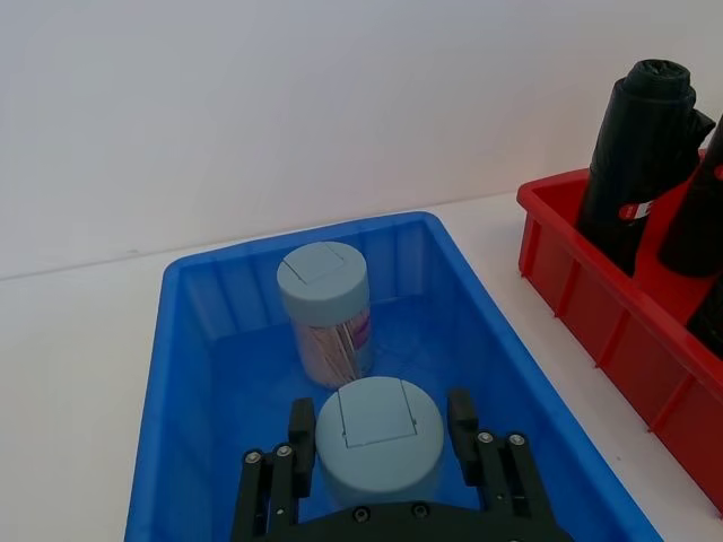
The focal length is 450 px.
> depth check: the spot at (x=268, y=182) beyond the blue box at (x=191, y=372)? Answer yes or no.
yes
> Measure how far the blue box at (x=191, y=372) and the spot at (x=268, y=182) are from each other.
19.1 cm
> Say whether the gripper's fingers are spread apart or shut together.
The gripper is open, with its fingers apart on either side of a jar lid.
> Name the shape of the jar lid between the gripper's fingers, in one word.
Round
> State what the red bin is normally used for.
It is normally used for storing and organizing items.
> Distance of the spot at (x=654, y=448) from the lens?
23.7 cm
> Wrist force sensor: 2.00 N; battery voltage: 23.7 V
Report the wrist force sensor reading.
The wrist force sensor reads 2.00 N.
